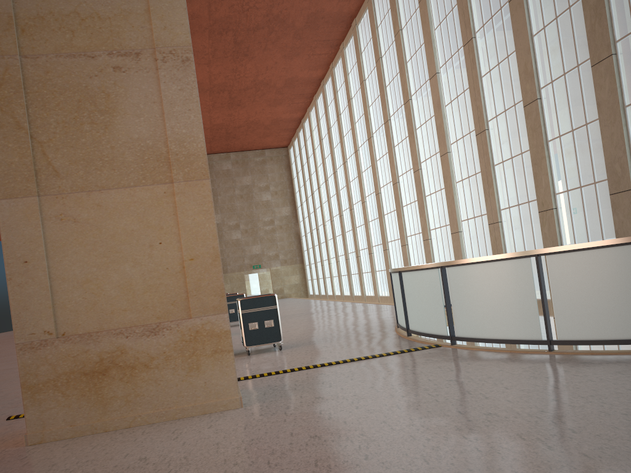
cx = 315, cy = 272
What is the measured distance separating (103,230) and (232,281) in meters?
54.1

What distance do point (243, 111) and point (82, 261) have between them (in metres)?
42.8

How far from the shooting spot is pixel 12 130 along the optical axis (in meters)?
7.84

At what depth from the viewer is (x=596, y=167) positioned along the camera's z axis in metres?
15.3

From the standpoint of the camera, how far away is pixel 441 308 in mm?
11613

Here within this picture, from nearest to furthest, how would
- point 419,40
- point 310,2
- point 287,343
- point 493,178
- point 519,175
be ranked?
point 287,343, point 519,175, point 493,178, point 419,40, point 310,2

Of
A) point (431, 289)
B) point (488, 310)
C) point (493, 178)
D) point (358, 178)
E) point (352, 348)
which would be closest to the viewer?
point (488, 310)

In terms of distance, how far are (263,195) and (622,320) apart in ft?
184

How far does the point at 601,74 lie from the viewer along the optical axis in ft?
47.3

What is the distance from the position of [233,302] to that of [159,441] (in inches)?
779

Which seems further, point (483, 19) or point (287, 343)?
point (483, 19)

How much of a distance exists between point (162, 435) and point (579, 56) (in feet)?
48.9

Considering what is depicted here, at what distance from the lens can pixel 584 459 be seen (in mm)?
4519

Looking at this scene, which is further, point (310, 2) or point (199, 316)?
point (310, 2)

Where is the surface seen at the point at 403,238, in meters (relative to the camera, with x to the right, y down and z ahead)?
(4.92, -1.87, 30.34)

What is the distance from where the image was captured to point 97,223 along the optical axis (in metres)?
8.04

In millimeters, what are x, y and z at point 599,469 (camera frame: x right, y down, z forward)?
(2230, 1552, 4285)

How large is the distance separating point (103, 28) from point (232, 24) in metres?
26.5

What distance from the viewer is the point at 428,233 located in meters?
27.0

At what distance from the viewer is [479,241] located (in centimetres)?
2236

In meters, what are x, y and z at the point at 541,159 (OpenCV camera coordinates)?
(7.21, -3.59, 17.40)

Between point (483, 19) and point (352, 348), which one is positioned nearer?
point (352, 348)

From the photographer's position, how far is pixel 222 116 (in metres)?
49.0
